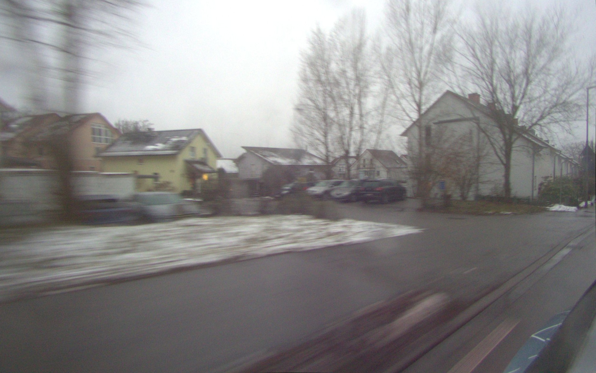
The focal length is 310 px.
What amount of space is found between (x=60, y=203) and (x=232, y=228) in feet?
14.7

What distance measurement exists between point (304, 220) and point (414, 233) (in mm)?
3317

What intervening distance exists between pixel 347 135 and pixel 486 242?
21.4 metres

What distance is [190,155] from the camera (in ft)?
122

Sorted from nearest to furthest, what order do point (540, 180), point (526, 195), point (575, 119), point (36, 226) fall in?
point (36, 226)
point (575, 119)
point (526, 195)
point (540, 180)

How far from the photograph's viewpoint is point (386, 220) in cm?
1195

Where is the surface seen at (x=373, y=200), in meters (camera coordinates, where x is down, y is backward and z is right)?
(1.24, -22.54, 5.85)

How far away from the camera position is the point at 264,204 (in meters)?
13.4

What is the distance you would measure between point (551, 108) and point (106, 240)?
2234cm

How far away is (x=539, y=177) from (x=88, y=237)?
3348 centimetres

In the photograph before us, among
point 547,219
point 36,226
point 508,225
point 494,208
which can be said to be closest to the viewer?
point 36,226

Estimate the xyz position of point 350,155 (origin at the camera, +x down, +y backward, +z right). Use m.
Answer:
(-2.55, -29.54, 5.44)

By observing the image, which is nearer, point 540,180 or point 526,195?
point 526,195

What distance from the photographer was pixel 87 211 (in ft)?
27.6

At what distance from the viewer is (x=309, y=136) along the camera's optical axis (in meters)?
30.1

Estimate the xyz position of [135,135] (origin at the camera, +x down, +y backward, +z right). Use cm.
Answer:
(-591, -4021, -2068)

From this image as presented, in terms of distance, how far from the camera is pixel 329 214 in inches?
445

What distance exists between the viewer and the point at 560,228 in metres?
10.6

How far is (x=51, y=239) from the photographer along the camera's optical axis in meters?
5.60

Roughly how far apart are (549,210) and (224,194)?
58.2ft

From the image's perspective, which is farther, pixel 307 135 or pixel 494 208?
pixel 307 135

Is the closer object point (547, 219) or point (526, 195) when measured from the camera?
point (547, 219)

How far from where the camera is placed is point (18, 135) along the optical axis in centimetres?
707
